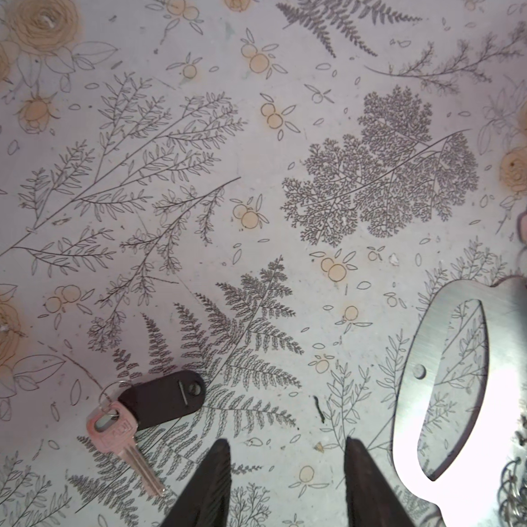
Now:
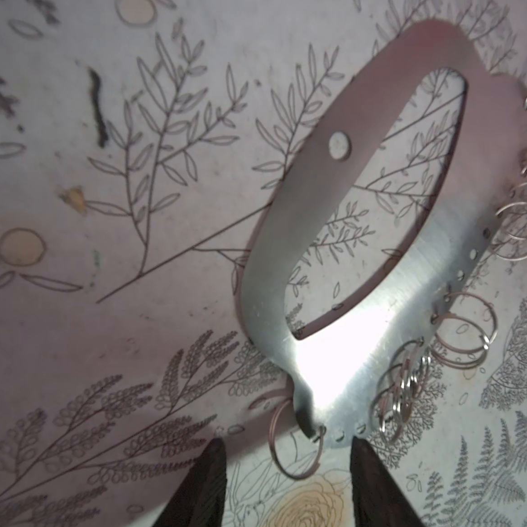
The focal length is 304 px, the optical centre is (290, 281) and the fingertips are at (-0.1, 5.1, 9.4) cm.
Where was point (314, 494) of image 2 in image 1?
out of view
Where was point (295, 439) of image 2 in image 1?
out of view
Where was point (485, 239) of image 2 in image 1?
out of view
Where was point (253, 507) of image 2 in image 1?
out of view
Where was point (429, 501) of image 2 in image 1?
out of view
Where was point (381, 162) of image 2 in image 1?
[445, 365]
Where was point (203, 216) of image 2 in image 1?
[367, 432]
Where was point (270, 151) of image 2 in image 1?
[386, 390]
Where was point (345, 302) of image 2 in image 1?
[454, 449]
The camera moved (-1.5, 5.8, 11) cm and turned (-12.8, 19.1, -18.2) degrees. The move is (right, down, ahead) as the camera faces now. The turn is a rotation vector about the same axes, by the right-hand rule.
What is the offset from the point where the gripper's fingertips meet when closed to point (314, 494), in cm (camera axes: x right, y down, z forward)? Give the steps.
Same point in image 1: out of view, so can't triangulate
Estimated depth ≈ 11.9 cm
Right of the camera ≈ 1.0 cm
Down from the camera ≈ 7.8 cm
From the fingertips = (right, down, depth) − fingertips = (1.0, 7.8, 11.9) − (-0.1, 5.1, 9.4) = (1.1, 2.7, 2.5) cm
Between the fingers? no
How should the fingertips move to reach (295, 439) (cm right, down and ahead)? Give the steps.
Same point in image 1: out of view, so can't triangulate
Estimated depth ≈ 11.0 cm
Right of the camera ≈ 0.2 cm
Down from the camera ≈ 5.3 cm
From the fingertips = (right, down, depth) − fingertips = (0.2, 5.3, 11.0) − (-0.1, 5.1, 9.4) = (0.3, 0.2, 1.6) cm
Between the fingers? maybe
